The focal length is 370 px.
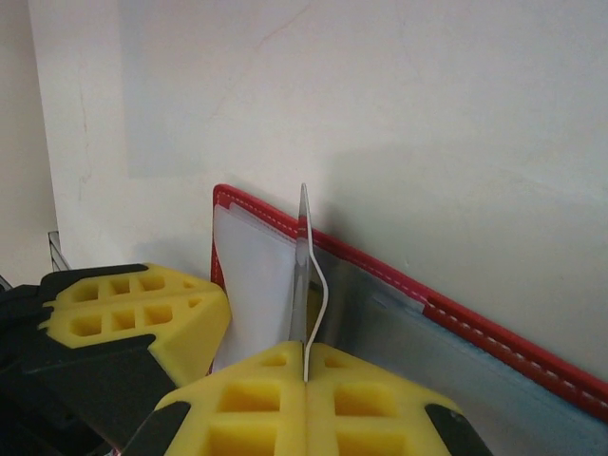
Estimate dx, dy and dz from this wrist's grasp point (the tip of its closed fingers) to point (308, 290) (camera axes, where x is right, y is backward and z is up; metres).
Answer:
(0.000, -0.002, 0.018)

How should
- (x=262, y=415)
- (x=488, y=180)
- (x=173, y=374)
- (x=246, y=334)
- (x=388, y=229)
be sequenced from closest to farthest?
(x=262, y=415) < (x=488, y=180) < (x=388, y=229) < (x=173, y=374) < (x=246, y=334)

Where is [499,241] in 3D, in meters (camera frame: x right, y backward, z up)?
(0.043, -0.081, -0.003)

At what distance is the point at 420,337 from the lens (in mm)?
98

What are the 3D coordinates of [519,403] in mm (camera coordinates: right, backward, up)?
(48, -81, -38)

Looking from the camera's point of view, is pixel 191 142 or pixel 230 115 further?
pixel 191 142

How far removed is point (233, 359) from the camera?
167 mm

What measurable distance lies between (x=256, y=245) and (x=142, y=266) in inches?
2.27

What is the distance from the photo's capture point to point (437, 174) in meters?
0.089

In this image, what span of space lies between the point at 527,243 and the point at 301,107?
7.7 centimetres

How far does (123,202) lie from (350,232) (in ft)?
0.731

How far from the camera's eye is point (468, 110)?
82 mm

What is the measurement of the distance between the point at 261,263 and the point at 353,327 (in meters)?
0.044

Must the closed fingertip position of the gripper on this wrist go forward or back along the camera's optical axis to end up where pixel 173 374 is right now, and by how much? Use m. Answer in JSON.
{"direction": "forward", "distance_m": 0.041}

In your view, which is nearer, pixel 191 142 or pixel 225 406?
pixel 225 406

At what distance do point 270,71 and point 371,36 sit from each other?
0.145 feet

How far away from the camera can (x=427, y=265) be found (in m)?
0.095

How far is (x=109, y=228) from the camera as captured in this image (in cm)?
31.6

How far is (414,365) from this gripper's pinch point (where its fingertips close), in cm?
3.0

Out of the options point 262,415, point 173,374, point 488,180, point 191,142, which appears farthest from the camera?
point 191,142

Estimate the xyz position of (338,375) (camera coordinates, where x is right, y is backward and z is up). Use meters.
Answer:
(0.007, -0.073, -0.029)

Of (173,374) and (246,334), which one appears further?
(246,334)

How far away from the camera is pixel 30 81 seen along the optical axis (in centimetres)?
49.2

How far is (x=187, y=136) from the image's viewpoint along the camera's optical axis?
0.602ft

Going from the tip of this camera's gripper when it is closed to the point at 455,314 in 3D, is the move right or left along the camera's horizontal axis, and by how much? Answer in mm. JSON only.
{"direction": "right", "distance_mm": 36}

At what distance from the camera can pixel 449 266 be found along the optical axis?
3.56 inches

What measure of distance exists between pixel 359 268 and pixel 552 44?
0.227ft
